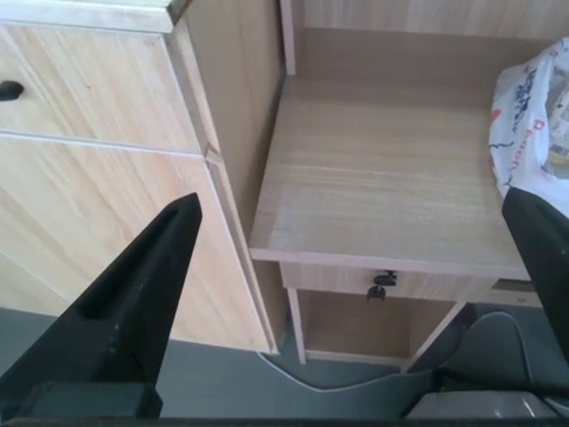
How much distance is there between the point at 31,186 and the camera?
50.7cm

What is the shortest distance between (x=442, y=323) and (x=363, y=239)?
13.15 inches

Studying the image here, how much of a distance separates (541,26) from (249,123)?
53.7cm

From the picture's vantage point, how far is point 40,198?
526 mm

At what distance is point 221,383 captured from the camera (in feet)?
3.395

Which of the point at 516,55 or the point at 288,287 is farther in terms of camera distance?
the point at 516,55

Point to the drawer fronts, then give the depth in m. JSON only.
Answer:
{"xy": [53, 154], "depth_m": 0.440}

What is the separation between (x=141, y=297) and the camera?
0.090 meters

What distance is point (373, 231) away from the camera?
45.8 cm

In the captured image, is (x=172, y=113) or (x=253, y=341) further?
(x=253, y=341)

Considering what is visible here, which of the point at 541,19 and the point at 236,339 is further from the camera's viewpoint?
the point at 236,339

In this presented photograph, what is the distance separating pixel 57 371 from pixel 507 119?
0.548m

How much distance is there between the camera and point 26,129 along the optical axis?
0.413 meters

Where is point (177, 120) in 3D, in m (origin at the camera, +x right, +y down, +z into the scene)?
(-0.095, -0.082, 0.359)

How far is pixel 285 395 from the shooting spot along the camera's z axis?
1007 mm

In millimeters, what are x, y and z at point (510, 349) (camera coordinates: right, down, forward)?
(609, 368, 1021)

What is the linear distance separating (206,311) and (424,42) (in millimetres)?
646

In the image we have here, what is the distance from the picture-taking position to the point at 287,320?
1070 millimetres
